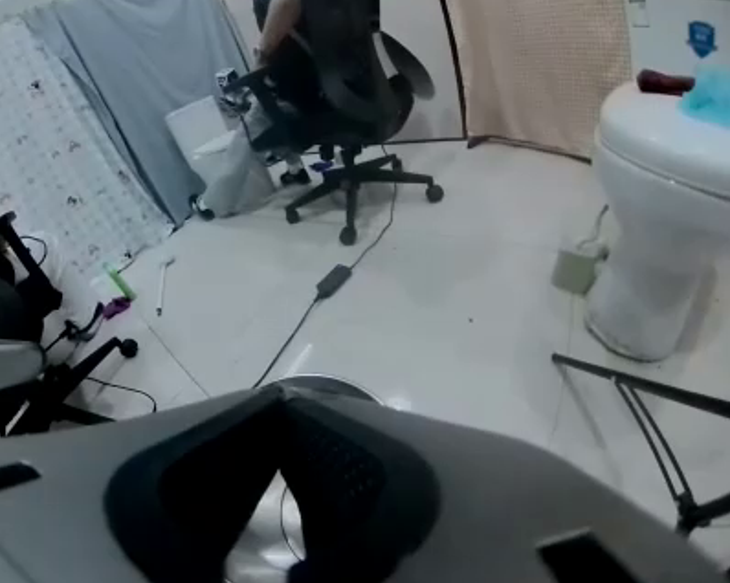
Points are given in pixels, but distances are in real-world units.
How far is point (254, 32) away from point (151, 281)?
1.904 m

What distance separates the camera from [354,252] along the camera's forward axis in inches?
36.35

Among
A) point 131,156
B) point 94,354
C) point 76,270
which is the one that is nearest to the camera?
point 94,354

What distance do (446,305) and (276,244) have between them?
2.264 feet

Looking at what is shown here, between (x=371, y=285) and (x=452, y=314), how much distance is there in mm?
233

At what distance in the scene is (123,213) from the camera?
1.158 m

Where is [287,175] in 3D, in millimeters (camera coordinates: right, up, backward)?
(-439, 691, -1506)

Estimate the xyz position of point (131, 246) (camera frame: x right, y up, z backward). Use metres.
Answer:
(-1.370, 0.236, -1.251)

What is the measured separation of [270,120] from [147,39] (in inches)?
50.59

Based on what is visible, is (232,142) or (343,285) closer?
(343,285)

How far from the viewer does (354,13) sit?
558 millimetres

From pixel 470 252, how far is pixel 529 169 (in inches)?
22.99

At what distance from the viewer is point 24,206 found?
2.252 ft

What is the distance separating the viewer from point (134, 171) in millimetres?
1137

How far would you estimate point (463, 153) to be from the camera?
130.0cm

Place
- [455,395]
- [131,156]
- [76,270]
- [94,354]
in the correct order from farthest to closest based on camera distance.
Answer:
1. [131,156]
2. [76,270]
3. [94,354]
4. [455,395]

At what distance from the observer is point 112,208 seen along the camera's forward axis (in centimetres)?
109.7

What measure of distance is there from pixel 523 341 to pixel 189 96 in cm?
203.1

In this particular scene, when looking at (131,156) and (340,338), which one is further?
(131,156)

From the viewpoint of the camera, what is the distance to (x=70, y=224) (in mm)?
926

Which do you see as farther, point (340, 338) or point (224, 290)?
point (224, 290)

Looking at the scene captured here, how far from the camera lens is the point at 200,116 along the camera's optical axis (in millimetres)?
1226

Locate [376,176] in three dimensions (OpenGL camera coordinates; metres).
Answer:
(0.060, 0.435, -1.034)
